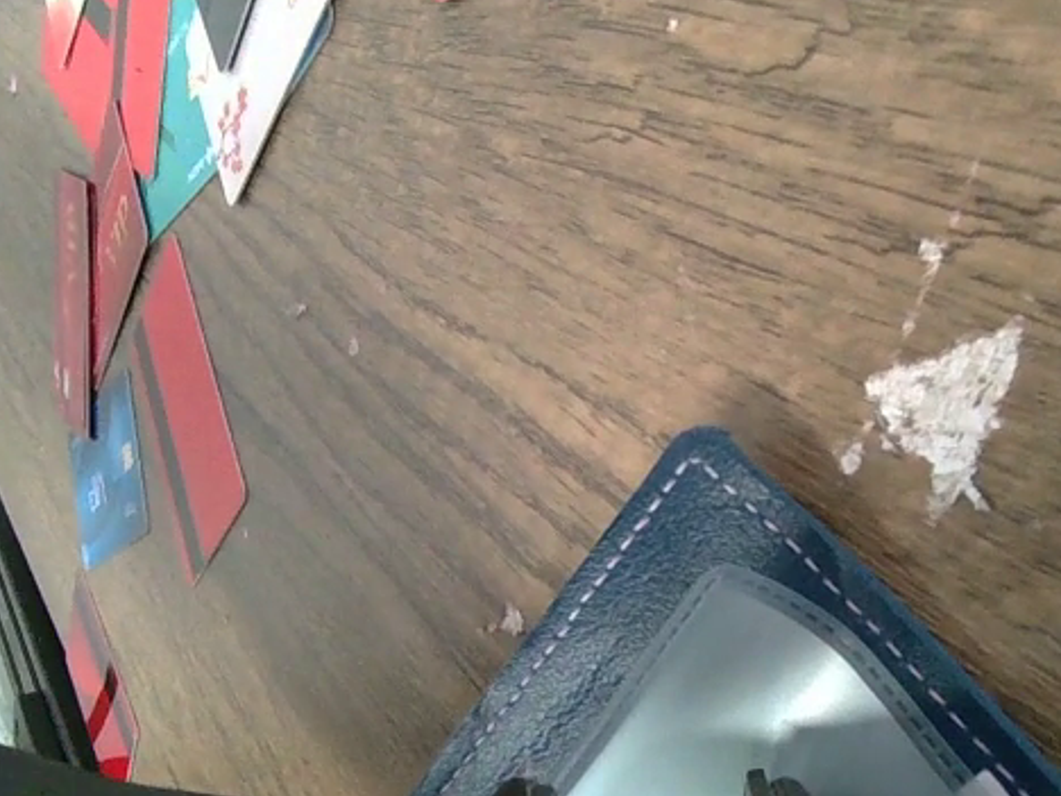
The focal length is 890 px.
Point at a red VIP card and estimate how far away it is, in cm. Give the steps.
Position in the image: (73, 191)
Endpoints: (72, 175), (72, 432)
Size in the image = 432 - 175 = 257 px
True size ≈ 9.2 cm
Depth = focal length · true size / size in the image = 890 · 9.2 / 257 = 31.9 cm
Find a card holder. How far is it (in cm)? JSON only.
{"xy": [722, 640], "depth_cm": 9.9}
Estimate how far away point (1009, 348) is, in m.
0.082
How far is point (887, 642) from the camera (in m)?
0.088
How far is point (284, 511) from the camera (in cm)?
20.2
